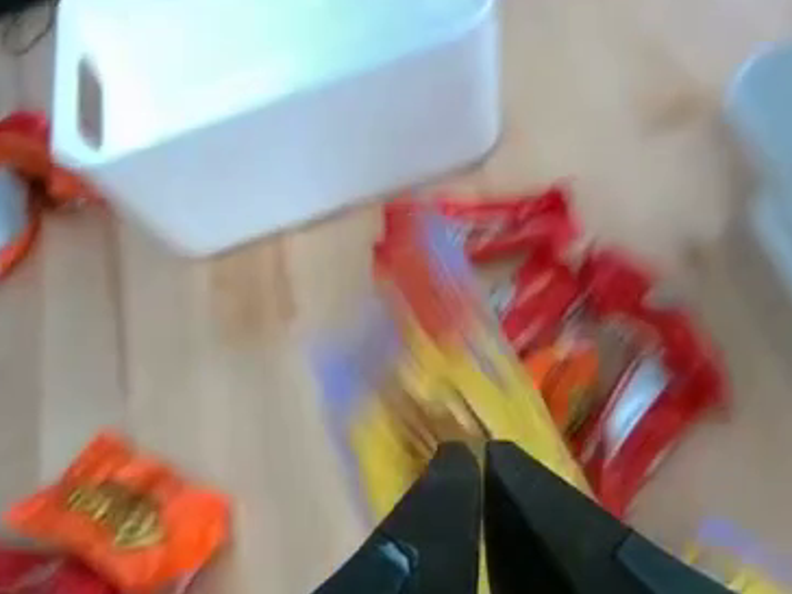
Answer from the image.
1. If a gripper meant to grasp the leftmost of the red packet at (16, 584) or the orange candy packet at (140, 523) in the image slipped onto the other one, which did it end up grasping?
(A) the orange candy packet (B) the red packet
(A)
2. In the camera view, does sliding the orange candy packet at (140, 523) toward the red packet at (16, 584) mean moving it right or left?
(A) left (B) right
(A)
